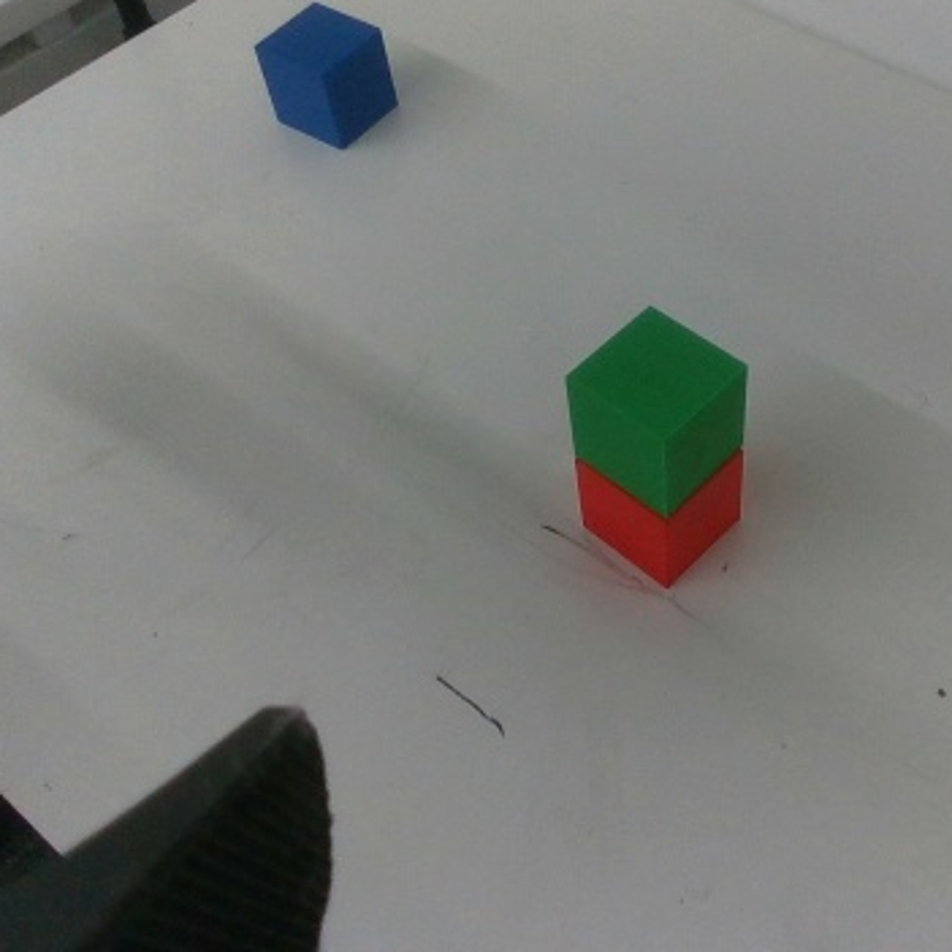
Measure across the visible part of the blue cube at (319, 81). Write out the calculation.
Actual size: about 7.9 cm
Opposite edges: (278, 113), (382, 35)
Size in pixels = sqrt((382 - 278)^2 + (113 - 35)^2) = 130 px
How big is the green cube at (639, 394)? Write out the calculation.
Actual size: about 6.8 cm
Opposite edges: (589, 359), (726, 456)
Size in pixels = sqrt((726 - 589)^2 + (456 - 359)^2) = 168 px
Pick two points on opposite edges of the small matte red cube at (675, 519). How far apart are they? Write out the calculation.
Actual size: about 6.7 cm
Opposite edges: (584, 524), (738, 516)
Size in pixels = sqrt((738 - 584)^2 + (524 - 516)^2) = 154 px
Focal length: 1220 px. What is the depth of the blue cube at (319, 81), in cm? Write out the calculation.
Depth = focal length * actual size / size in pixels = 1220 * 7.9 / 130 = 74.1 cm
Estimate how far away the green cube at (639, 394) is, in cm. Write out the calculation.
Depth = focal length * actual size / size in pixels = 1220 * 6.8 / 168 = 49.4 cm
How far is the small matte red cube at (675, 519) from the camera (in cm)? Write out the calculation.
Depth = focal length * actual size / size in pixels = 1220 * 6.7 / 154 = 53.1 cm
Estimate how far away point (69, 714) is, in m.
0.503
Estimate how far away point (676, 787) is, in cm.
47.0
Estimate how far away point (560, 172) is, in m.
0.700
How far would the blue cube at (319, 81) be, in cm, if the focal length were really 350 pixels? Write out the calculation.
Depth = focal length * actual size / size in pixels = 350 * 7.9 / 130 = 21.3 cm
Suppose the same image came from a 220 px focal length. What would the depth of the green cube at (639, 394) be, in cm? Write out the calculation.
Depth = focal length * actual size / size in pixels = 220 * 6.8 / 168 = 8.9 cm
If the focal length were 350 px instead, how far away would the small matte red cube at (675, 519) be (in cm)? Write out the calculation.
Depth = focal length * actual size / size in pixels = 350 * 6.7 / 154 = 15.2 cm
